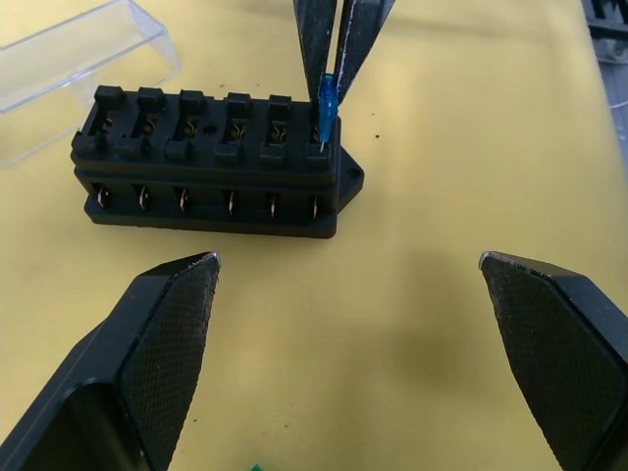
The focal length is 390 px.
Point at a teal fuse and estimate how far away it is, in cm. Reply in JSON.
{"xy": [328, 95], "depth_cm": 10.9}
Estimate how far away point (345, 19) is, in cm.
10.4
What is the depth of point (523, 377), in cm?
8.2
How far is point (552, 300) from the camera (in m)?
0.072
